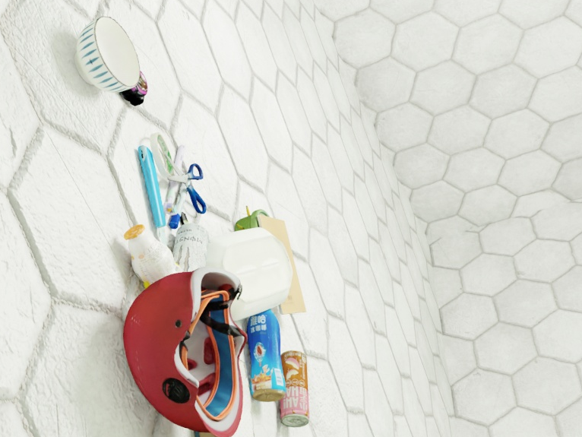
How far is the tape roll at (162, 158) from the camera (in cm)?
121.5
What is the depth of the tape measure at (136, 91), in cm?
118.9
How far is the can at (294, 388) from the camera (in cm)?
140.4
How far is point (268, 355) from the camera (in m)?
1.300
